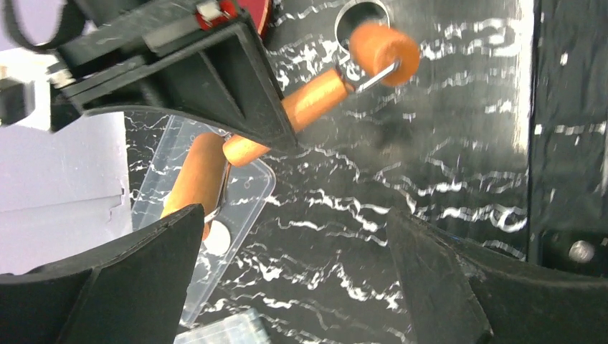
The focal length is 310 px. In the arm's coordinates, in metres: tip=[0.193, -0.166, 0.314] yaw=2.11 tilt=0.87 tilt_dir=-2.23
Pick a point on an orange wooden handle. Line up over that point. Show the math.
Orange wooden handle: at (309, 103)
Spot straight below the gripper: (385, 171)
Gap right in the image ≈ -0.010 m
Gap up in the image ≈ 0.057 m
Image right, in the arm's axes = (cos(yaw), sin(yaw)) = (cos(2.11), sin(2.11)) = (-0.513, 0.858)
Image up, in the arm's axes = (-sin(yaw), cos(yaw)) = (-0.858, -0.513)
Move = gap right × image right + gap up × image up = -0.010 × (-0.513, 0.858) + 0.057 × (-0.858, -0.513) = (-0.044, -0.038) m
Goal = tip + move = (0.193, -0.166) + (-0.044, -0.038) = (0.149, -0.204) m
Length of the move = √((-0.044)² + (-0.038)²) = 0.058 m
Lined up before the move (within 0.02 m)? 0.058 ≥ 0.02, so no
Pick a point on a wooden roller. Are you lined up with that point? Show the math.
Wooden roller: at (197, 186)
Spot straight below the gripper: (385, 171)
Gap right in the image ≈ -0.081 m
Gap up in the image ≈ 0.004 m
Image right, in the arm's axes = (cos(yaw), sin(yaw)) = (cos(2.11), sin(2.11)) = (-0.513, 0.858)
Image up, in the arm's axes = (-sin(yaw), cos(yaw)) = (-0.858, -0.513)
Move = gap right × image right + gap up × image up = -0.081 × (-0.513, 0.858) + 0.004 × (-0.858, -0.513) = (0.038, -0.072) m
Goal = tip + move = (0.193, -0.166) + (0.038, -0.072) = (0.231, -0.238) m
Length of the move = √(0.038² + (-0.072)²) = 0.081 m
Lined up (within 0.02 m)? 0.081 ≥ 0.02, so no
